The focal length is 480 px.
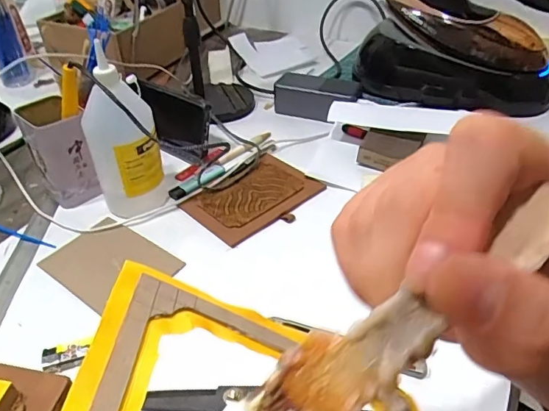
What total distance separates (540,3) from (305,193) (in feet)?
1.754

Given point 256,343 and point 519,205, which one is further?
point 256,343

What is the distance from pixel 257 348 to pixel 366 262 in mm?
64

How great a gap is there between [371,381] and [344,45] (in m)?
1.028

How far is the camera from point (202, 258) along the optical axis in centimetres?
52.6

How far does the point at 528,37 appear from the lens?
823mm

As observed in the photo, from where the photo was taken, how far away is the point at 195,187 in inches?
23.70

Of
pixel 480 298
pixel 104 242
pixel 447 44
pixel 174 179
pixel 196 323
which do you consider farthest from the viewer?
pixel 447 44

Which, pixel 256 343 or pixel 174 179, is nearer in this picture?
pixel 256 343

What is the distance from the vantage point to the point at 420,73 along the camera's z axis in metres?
0.805

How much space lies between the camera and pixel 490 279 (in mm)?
122

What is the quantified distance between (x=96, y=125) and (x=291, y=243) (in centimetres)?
25.4

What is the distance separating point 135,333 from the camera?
0.165 metres

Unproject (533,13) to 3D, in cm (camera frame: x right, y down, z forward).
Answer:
(42.1, -31.3, 79.1)

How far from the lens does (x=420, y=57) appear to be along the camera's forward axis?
0.791m

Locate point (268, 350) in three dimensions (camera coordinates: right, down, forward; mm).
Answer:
(-2, 58, 193)

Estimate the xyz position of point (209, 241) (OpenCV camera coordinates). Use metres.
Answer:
(-0.074, 0.041, 0.544)

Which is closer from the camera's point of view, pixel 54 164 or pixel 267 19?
pixel 54 164

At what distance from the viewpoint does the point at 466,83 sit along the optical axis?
30.29 inches

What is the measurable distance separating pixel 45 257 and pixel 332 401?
19.21 inches

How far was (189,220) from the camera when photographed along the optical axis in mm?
572

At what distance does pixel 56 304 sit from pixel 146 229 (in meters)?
0.128

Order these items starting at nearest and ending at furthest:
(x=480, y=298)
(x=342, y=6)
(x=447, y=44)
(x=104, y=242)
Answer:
(x=480, y=298), (x=104, y=242), (x=447, y=44), (x=342, y=6)
